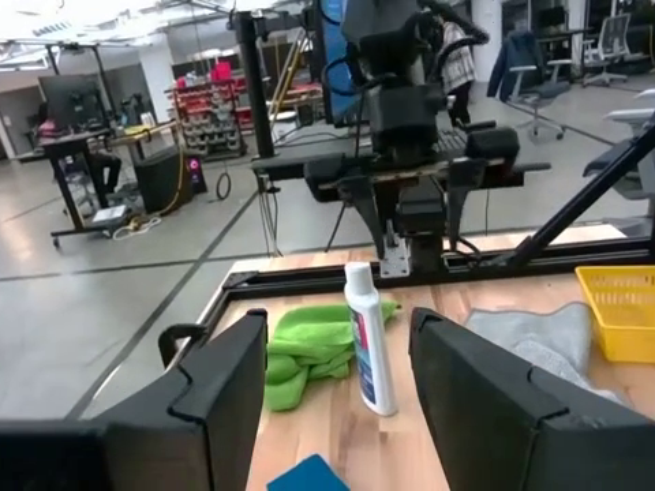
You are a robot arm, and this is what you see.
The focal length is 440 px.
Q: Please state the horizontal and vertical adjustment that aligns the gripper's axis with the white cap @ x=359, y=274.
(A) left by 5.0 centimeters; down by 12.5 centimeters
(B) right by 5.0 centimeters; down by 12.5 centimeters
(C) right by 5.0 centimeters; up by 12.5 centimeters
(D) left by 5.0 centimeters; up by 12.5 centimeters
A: B
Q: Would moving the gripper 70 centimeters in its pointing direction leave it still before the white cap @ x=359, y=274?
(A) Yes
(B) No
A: B
